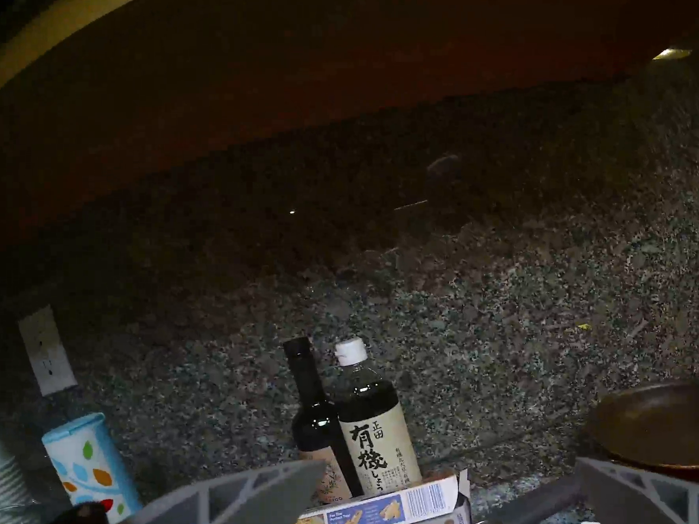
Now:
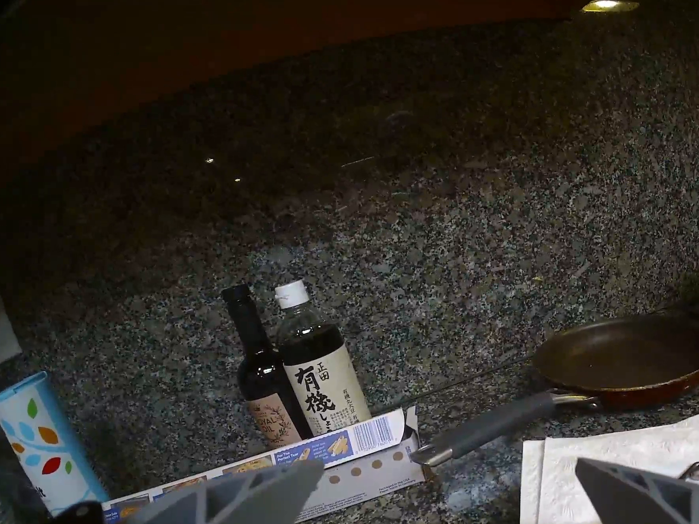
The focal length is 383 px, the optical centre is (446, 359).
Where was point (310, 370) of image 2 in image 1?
[365, 428]
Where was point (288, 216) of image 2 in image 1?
[350, 271]
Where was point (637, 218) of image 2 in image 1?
[695, 276]
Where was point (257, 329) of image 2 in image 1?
[314, 381]
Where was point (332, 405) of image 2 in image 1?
[384, 463]
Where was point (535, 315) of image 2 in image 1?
[588, 373]
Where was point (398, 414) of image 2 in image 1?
[452, 481]
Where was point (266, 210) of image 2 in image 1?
[328, 265]
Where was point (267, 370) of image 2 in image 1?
[322, 423]
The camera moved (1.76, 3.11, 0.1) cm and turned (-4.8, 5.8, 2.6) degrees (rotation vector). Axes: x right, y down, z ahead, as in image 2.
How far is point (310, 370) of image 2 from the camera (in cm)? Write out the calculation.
Same point in image 1: (365, 428)
Lens distortion: small
Without the rotation = (365, 428) rotated by (4.8, -5.8, -2.6) degrees = (327, 401)
Parallax in y = 401 - 370 = 31 px
Pixels from centre = 401 - 359 = 42 px
Depth = (focal length * move down - pixels from centre * move ahead) / parallax = (383 * 3.11 - 42 * 0.1) / 31 = (1191.13 - 4.2) / 31 = 1186.93 / 31 = 38.3 cm
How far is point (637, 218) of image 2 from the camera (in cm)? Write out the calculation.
Same point in image 1: (695, 276)
Lens distortion: too large to triangulate
Depth ~ 56.5 cm
